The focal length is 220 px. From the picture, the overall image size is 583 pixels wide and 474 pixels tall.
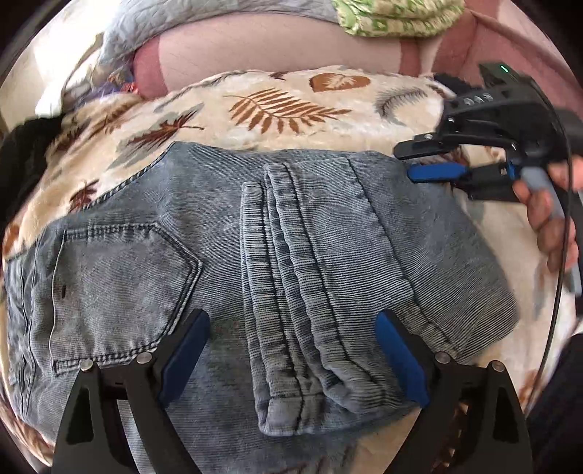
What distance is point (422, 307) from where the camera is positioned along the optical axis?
0.110 metres

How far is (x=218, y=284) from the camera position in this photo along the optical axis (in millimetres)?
128

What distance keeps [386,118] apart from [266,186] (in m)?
0.221

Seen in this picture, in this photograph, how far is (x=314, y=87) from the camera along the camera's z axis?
11.77 inches

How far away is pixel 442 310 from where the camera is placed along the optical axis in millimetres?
108

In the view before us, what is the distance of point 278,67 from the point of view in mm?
396

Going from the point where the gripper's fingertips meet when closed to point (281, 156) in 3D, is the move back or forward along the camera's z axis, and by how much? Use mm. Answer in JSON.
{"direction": "forward", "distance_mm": 46}

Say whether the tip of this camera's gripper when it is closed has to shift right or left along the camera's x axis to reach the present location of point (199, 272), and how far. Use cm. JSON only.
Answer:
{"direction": "left", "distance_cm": 5.7}

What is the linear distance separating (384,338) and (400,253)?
59 millimetres

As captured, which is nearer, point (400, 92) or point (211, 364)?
point (211, 364)

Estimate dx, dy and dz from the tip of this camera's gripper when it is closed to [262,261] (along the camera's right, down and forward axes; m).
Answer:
(-0.017, -0.028, 0.003)

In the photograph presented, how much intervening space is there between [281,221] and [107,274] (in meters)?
0.134

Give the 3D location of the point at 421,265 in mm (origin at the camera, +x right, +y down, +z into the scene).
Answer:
(83, 10, 123)

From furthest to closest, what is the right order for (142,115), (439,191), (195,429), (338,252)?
(142,115) > (439,191) > (338,252) > (195,429)

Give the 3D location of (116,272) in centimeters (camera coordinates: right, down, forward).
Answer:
(-12.6, 1.6, 12.5)

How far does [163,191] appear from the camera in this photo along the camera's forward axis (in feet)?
0.537

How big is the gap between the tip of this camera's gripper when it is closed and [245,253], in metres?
0.043

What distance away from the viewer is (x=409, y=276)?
0.396 feet

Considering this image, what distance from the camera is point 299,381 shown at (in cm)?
9.7

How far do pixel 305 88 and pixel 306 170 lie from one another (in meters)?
0.239

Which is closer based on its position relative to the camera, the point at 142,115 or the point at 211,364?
the point at 211,364

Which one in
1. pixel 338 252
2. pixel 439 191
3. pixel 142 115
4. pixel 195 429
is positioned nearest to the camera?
pixel 195 429

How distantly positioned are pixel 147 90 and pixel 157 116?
0.230 metres

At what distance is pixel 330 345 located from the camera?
104 mm

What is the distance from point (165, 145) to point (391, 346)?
298 mm

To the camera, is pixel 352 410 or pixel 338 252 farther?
pixel 338 252

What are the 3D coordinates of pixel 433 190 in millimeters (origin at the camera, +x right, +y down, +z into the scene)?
(128, -54, 164)
